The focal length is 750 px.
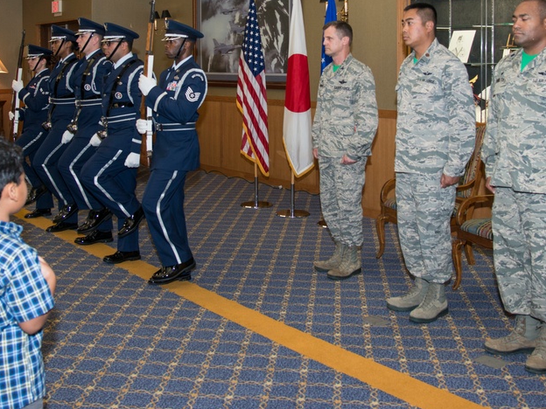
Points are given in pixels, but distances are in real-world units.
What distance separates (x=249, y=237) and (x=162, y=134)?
1.79 metres

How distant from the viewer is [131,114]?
5.67 metres

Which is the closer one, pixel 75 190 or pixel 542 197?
pixel 542 197

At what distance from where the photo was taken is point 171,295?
4799mm

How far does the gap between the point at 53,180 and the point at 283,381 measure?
3842mm

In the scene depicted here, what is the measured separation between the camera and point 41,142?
706 centimetres

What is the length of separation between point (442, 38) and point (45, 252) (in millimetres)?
3765

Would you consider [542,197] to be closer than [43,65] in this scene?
Yes

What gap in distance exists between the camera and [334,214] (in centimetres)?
528

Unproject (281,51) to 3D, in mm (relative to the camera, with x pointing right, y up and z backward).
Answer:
(100, 1870, -9190)

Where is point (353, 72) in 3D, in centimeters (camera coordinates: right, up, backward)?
(52, 87, -497)

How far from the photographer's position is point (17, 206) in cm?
211

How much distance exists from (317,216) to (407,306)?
2989mm

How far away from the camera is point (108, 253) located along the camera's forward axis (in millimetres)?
5900

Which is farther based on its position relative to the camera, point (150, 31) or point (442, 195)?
point (150, 31)

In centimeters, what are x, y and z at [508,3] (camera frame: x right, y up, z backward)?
(184, 157, -599)

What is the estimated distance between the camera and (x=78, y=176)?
6.03 meters

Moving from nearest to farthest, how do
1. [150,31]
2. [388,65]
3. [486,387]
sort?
1. [486,387]
2. [150,31]
3. [388,65]

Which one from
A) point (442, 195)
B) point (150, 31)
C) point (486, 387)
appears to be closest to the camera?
point (486, 387)

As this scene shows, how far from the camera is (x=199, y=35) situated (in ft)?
16.4

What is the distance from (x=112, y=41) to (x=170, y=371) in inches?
121

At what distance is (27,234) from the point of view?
21.4 ft

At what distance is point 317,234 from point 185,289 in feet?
6.46
